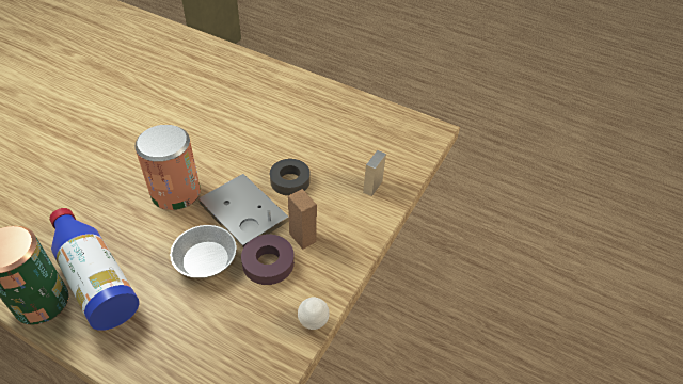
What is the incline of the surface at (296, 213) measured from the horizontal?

89 degrees

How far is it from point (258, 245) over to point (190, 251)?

9.7 cm

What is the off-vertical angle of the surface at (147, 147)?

89 degrees

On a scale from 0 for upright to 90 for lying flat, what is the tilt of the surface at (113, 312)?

0 degrees

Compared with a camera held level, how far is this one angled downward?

48 degrees

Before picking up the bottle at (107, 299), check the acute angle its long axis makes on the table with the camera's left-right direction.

52 degrees

